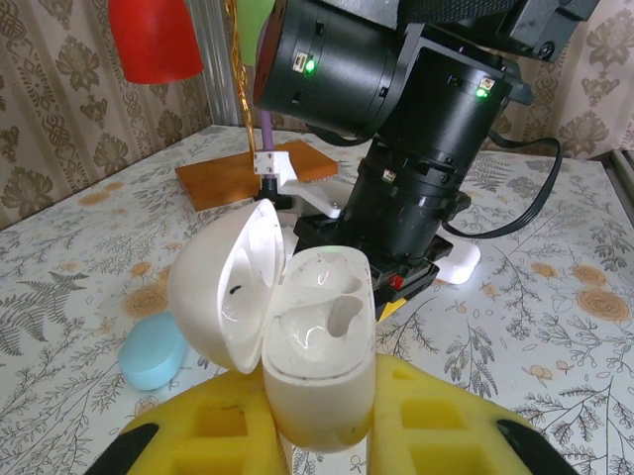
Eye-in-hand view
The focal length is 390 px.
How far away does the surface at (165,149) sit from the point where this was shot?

27.4 in

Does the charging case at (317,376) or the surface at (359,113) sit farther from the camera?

the surface at (359,113)

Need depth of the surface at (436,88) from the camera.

7.3 in

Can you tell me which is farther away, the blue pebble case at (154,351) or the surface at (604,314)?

the surface at (604,314)

